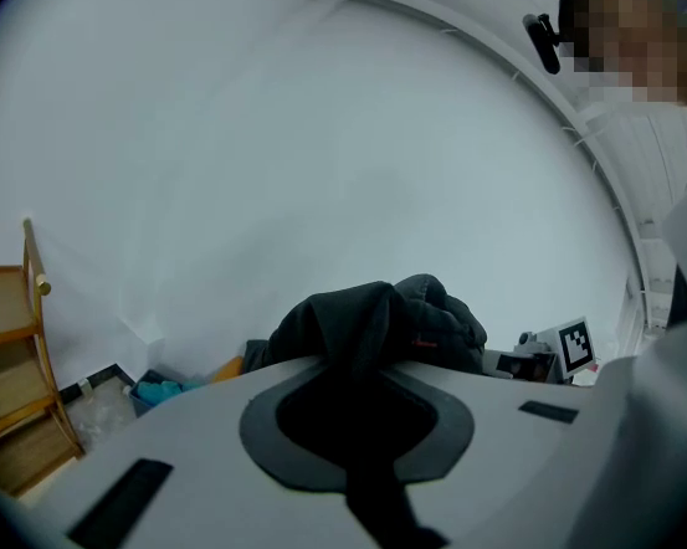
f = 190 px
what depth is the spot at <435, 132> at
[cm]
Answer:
Approximately 58.7 cm.
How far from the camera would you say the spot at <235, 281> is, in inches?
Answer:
Roughly 24.9 in from the viewpoint.
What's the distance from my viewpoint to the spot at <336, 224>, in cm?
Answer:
It's about 62.7 cm away.
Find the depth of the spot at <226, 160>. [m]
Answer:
About 0.570 m from the camera.
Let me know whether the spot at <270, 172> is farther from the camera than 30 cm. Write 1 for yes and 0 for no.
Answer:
1
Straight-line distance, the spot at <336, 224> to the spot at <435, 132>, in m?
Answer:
Somewhere around 0.567 m.
